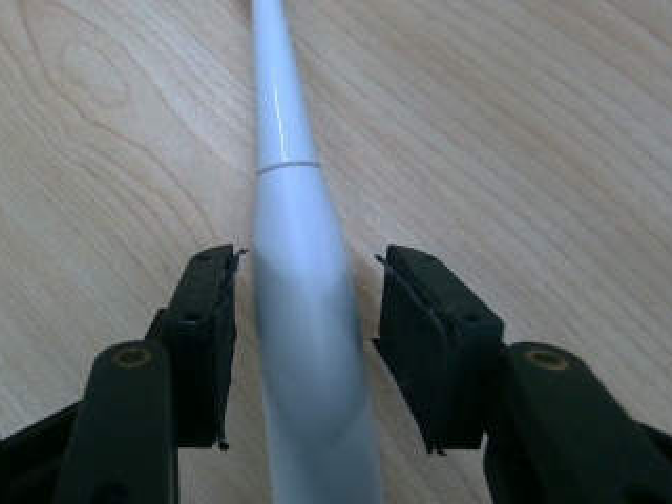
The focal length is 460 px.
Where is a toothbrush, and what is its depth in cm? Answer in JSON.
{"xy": [318, 414], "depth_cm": 8.2}
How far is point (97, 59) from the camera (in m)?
0.129
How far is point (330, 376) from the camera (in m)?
0.083
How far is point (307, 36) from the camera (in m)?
0.129
